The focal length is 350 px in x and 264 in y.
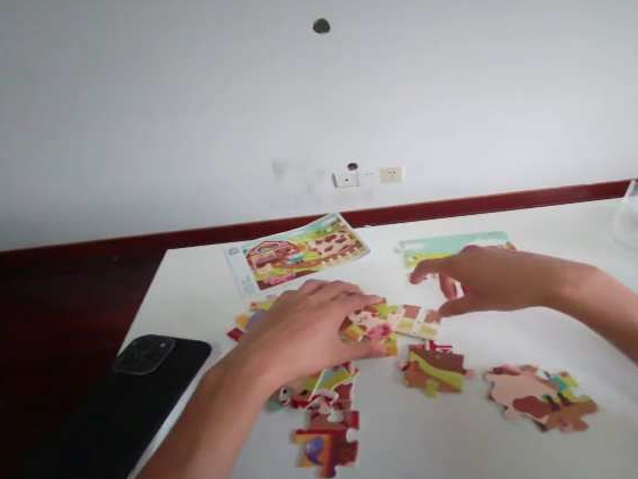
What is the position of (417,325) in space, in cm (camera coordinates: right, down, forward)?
(11.0, 12.8, 38.1)

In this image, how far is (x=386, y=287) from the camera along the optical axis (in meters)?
0.434

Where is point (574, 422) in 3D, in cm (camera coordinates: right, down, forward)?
(21.9, 21.1, 26.5)

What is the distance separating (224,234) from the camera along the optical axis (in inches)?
59.42

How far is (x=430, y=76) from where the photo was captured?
1.142 m

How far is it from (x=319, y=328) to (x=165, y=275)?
0.979 feet

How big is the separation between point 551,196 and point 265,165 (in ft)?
4.052

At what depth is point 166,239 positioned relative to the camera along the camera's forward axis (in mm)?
1663

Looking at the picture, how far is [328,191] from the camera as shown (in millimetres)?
1401

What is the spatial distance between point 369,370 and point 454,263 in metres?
0.170

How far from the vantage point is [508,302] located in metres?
0.261

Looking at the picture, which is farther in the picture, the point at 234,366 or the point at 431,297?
the point at 431,297

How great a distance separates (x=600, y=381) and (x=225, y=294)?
43.4cm

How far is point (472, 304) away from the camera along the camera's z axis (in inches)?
11.46

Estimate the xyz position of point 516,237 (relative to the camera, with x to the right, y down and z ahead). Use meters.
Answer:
(0.286, -0.003, 0.464)

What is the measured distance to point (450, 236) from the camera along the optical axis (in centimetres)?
49.3

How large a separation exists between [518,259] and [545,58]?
134.5cm

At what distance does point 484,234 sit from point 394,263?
14.9 centimetres

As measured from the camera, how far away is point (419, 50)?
110.8cm
